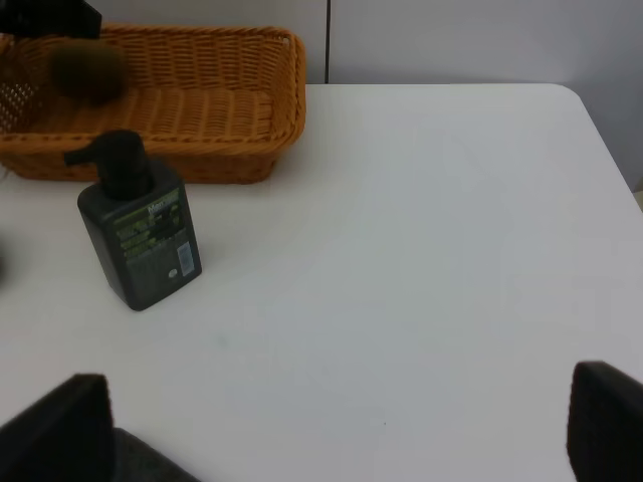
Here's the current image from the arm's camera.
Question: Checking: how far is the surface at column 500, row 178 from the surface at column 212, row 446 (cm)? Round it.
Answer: About 35cm.

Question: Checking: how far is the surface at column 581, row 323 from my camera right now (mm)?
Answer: I'd estimate 452mm.

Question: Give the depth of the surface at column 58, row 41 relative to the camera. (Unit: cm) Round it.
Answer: Its depth is about 61cm.

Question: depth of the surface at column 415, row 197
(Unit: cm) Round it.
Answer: The surface at column 415, row 197 sits about 55cm away.

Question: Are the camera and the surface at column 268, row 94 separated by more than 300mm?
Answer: Yes

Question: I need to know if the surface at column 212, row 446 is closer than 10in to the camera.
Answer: No

